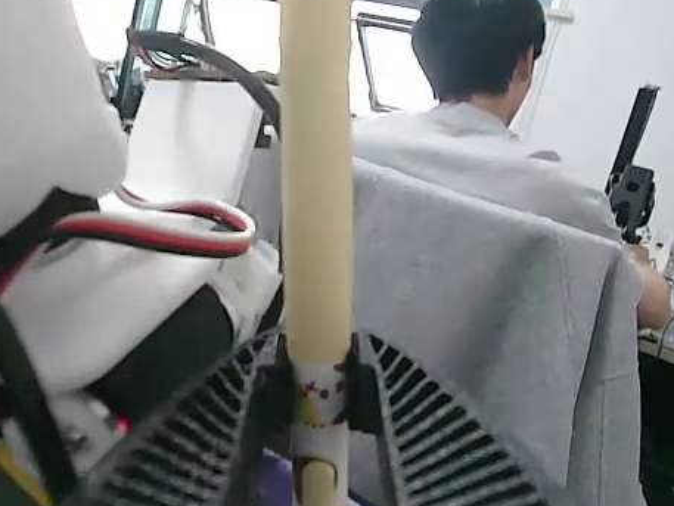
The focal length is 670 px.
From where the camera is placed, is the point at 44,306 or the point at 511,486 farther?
the point at 44,306

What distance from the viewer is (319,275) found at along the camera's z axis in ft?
0.38

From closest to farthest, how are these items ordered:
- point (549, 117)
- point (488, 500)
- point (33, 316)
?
1. point (488, 500)
2. point (33, 316)
3. point (549, 117)

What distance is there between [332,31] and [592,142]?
2377mm

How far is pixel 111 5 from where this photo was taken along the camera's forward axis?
130.56 inches

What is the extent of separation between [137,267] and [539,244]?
58.5 cm

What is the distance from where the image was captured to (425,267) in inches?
28.32

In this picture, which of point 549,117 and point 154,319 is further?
point 549,117

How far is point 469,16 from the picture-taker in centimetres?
92.3

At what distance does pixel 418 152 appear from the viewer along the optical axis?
2.761ft

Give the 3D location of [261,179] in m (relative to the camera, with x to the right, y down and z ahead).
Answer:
(-0.093, -0.091, 0.828)

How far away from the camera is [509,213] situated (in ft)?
2.24

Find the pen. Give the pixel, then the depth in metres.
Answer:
(313, 179), 0.108 metres

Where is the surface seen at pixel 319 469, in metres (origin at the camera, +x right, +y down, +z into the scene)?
(-0.003, 0.042, 0.130)

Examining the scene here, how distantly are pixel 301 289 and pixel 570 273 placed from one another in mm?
597

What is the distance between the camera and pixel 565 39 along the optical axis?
233.3cm

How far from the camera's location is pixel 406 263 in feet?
2.40

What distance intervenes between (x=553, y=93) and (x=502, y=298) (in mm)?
1884
